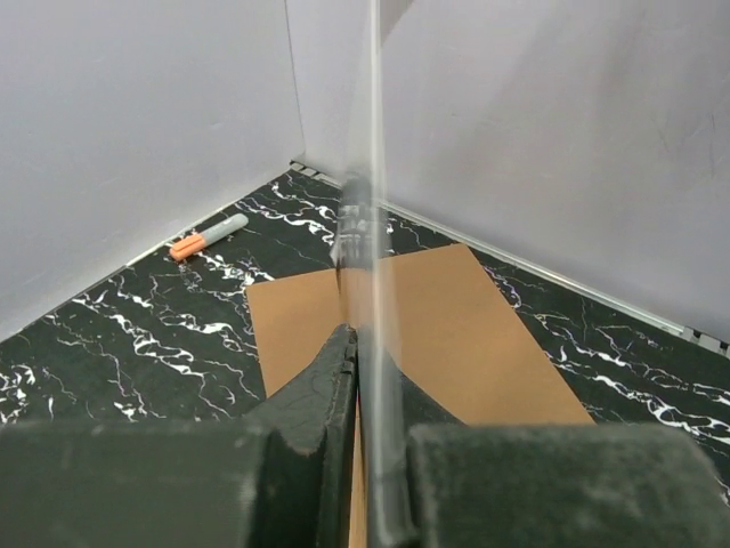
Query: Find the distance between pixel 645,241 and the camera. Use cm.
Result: 58.7
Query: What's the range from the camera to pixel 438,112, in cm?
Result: 66.3
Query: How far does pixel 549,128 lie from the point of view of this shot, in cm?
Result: 58.4
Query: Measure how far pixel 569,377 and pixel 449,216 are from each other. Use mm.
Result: 309
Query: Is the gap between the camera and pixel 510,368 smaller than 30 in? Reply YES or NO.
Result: YES
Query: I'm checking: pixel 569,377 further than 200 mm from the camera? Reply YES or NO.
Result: YES
